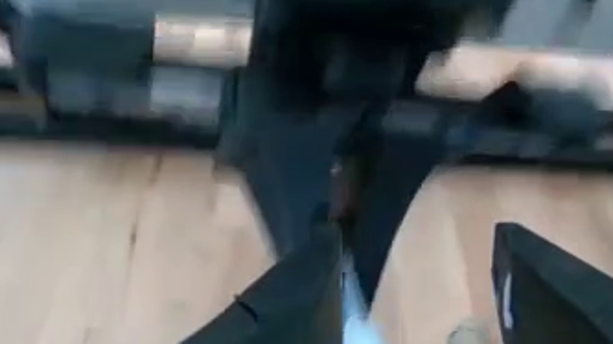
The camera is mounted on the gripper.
Along the camera's viewing axis, pixel (545, 273) is 83 mm out.
Relative to the camera, pixel (505, 70) is deeper than pixel (571, 309) by 518 mm.
Pixel (450, 245) is at a depth of 430 mm.
Measured point to point, pixel (481, 2) and pixel (505, 70) are 479 mm apart.
Relative to the camera, pixel (45, 124) sits at a depth of 469 mm.
